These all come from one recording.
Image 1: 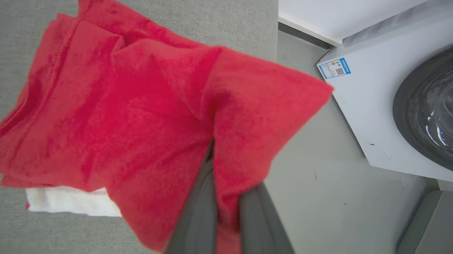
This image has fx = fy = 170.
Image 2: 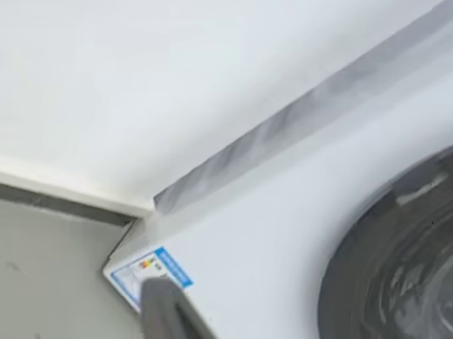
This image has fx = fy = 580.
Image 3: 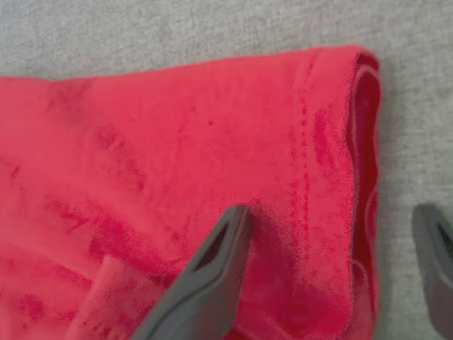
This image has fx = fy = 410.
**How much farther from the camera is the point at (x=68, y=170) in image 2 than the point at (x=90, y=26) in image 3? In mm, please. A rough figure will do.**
568

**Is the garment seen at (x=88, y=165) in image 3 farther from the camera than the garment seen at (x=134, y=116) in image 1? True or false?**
True.

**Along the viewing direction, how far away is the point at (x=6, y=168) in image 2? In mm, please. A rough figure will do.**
698

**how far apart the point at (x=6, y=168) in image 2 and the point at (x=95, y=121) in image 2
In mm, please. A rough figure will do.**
130

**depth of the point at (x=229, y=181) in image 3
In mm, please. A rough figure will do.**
122

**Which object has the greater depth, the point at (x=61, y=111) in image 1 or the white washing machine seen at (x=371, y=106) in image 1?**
white washing machine seen at (x=371, y=106) in image 1

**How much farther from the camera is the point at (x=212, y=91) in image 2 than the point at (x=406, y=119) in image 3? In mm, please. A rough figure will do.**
613

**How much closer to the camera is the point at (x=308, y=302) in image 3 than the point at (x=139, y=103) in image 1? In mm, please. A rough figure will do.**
27

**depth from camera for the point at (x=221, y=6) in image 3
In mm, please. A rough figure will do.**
136

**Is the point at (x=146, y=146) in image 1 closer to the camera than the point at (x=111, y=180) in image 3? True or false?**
True.

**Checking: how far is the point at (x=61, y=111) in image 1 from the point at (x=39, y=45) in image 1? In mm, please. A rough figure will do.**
58

